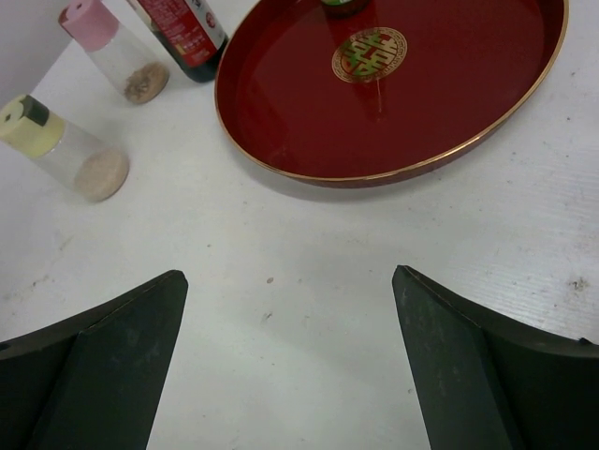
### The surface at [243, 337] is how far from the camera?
27.4 cm.

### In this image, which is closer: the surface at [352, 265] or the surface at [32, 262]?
The surface at [352, 265].

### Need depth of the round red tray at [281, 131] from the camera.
33.8 cm.

